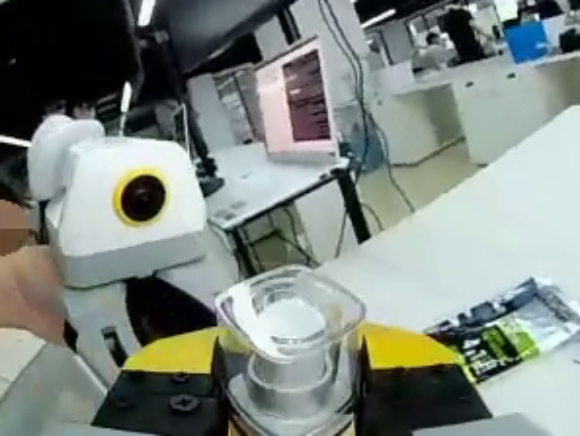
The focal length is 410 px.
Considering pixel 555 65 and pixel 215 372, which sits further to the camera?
pixel 555 65

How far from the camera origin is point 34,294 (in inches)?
7.89

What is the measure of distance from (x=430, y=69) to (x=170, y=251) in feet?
14.576

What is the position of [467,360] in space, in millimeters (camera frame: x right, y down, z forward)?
(163, 139, 346)

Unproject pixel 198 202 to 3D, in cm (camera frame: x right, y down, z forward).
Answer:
(-4.4, -0.7, 19.4)

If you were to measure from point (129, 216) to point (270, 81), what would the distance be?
0.819m

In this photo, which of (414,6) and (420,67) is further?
(414,6)

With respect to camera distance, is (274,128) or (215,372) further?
(274,128)

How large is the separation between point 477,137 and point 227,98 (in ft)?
11.182

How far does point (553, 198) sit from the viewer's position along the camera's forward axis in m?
0.557

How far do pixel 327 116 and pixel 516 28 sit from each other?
8.169 feet

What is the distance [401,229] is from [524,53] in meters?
2.439

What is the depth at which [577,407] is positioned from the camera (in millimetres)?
235

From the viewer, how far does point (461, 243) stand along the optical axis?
57.0 cm

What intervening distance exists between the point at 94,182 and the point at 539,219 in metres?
0.571

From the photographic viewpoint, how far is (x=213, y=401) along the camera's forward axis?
3.20 inches

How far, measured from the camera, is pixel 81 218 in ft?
0.530

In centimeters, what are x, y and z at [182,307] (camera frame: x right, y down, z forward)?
(-5.1, 4.4, 19.0)

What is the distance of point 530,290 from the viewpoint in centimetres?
39.2

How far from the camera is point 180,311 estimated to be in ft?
0.626

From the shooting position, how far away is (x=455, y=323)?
1.342ft

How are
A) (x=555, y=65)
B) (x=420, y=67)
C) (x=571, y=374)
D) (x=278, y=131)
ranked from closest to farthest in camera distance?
(x=571, y=374) < (x=278, y=131) < (x=555, y=65) < (x=420, y=67)

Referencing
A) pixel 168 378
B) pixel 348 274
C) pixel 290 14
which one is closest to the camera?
pixel 168 378
